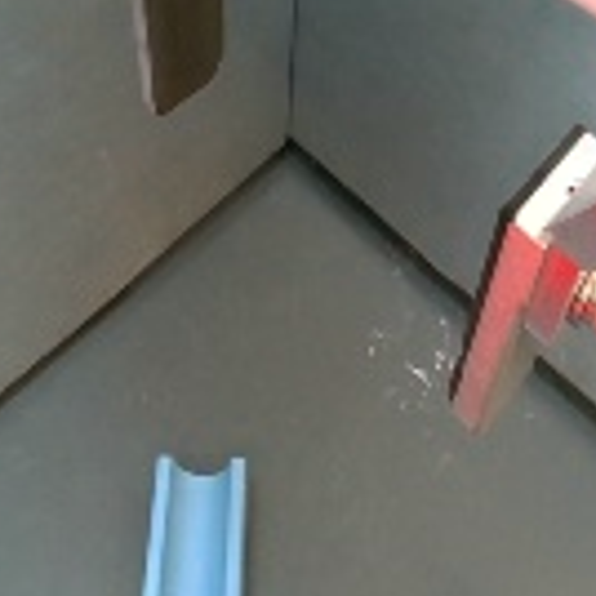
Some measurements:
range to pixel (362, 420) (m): 0.330
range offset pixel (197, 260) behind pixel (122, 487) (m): 0.067
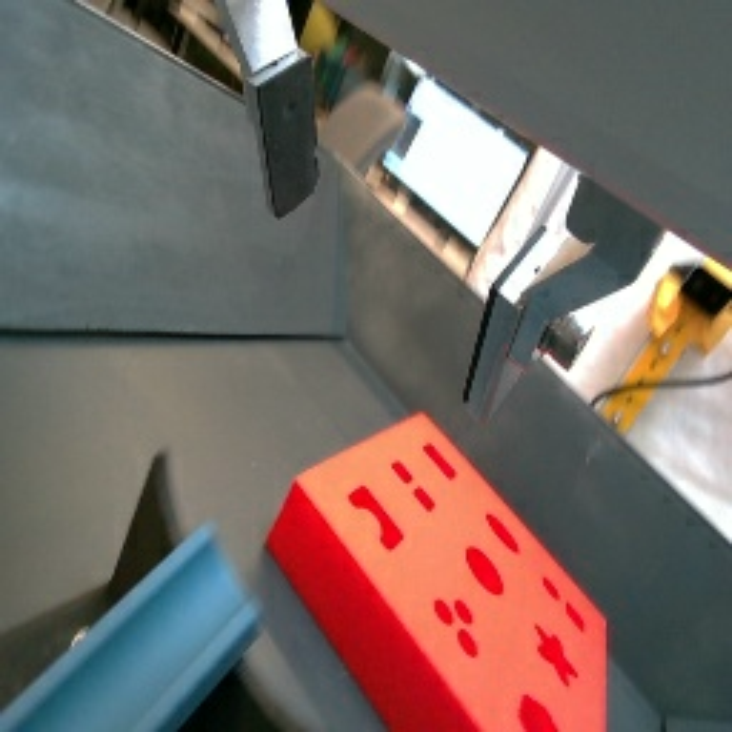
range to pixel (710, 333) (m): 0.504
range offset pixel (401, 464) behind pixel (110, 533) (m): 0.135
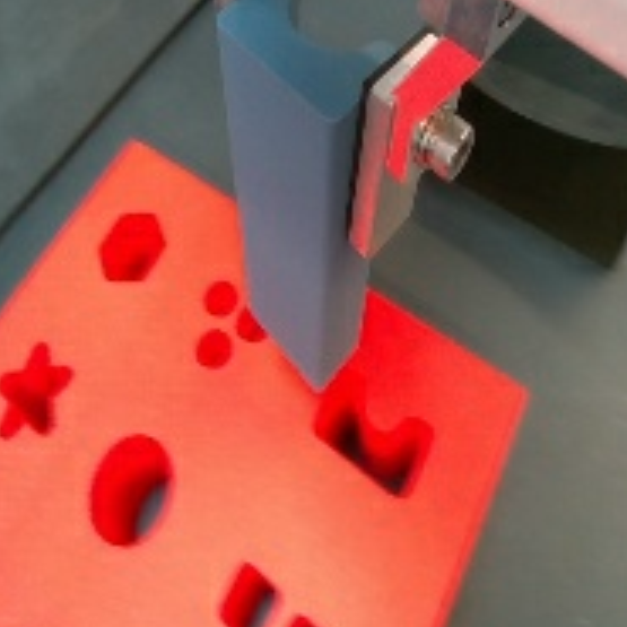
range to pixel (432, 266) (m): 0.305
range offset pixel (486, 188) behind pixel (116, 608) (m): 0.109
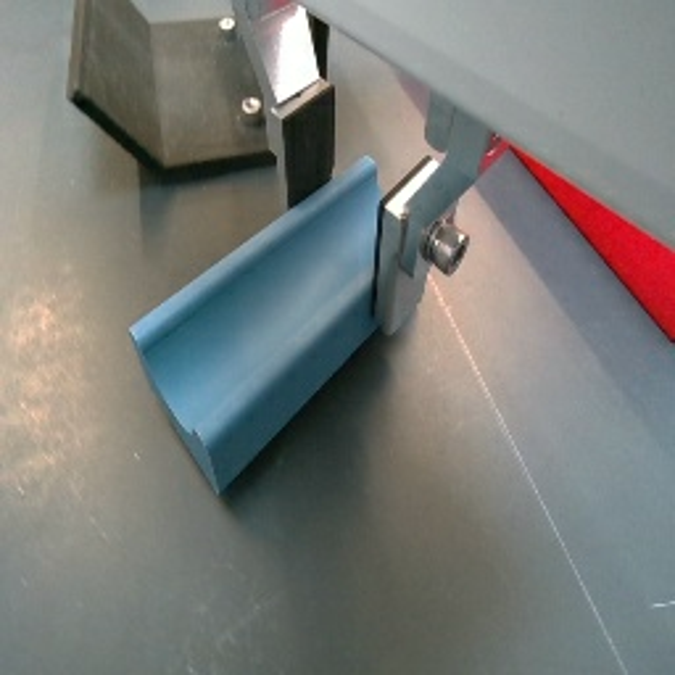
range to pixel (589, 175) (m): 0.054
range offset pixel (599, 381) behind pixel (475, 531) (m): 0.030
